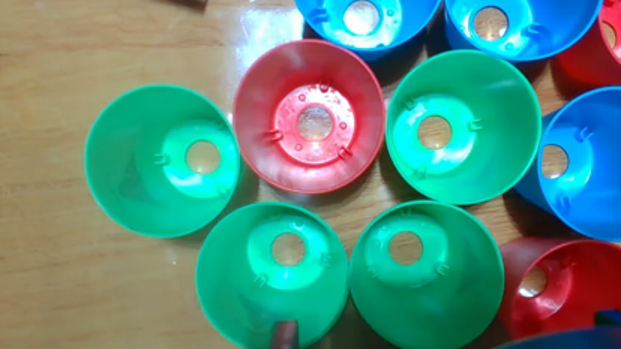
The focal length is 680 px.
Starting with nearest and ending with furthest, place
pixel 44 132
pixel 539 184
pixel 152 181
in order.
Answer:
pixel 539 184 < pixel 152 181 < pixel 44 132

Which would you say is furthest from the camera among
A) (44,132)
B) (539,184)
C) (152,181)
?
(44,132)

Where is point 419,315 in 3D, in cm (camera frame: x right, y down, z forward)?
(6.2, 8.0, 38.7)

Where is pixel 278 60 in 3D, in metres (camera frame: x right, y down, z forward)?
(-0.017, -0.059, 0.351)

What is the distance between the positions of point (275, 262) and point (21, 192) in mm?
166

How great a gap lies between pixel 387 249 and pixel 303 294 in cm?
6.0

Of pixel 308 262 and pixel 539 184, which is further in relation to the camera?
pixel 308 262

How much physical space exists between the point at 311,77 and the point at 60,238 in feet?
0.620

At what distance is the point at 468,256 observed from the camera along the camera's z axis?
1.261 ft

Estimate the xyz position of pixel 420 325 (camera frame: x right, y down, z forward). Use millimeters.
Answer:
(60, 83, 370)

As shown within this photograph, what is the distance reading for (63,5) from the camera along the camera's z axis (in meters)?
0.428

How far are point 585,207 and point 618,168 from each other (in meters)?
0.029

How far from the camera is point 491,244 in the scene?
1.106 ft

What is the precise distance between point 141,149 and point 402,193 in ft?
0.529

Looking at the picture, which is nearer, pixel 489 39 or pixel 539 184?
pixel 539 184

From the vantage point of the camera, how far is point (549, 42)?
38.2cm

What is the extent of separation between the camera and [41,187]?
0.433 metres

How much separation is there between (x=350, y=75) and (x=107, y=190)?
14.2 cm

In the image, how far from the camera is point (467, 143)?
0.421 m

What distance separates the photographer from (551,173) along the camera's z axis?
423mm

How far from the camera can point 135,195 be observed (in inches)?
14.81

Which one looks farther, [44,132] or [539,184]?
[44,132]

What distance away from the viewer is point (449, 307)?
38.1 centimetres
